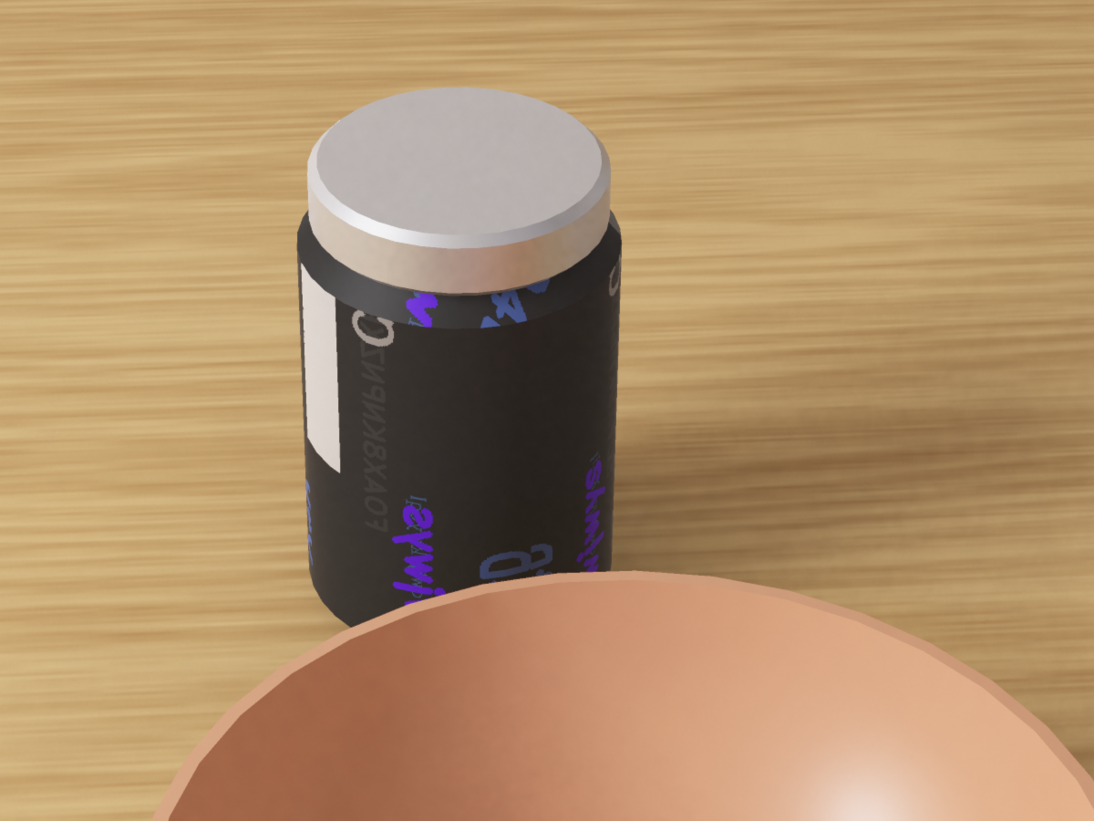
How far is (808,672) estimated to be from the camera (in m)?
0.651

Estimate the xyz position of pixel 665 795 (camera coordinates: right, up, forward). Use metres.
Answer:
(0.024, -0.080, 0.657)

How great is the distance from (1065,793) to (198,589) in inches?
8.87

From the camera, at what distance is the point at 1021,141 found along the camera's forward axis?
2.989 ft

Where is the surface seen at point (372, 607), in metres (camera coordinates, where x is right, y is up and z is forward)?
(-0.039, -0.044, 0.711)

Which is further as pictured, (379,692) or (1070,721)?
(1070,721)

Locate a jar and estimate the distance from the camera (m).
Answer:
(457,348), 0.664 m

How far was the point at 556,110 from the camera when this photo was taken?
695 millimetres

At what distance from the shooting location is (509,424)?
0.677 meters

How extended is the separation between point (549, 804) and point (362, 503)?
0.274 feet

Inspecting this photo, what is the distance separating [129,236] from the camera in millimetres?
863

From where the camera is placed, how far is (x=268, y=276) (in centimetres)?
84.8

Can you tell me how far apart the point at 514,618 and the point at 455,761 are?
32 millimetres

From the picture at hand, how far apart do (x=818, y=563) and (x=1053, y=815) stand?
0.150 meters

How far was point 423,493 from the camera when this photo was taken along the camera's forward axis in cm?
68.7

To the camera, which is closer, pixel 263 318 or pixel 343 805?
pixel 343 805

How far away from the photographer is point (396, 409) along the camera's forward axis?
2.216 ft
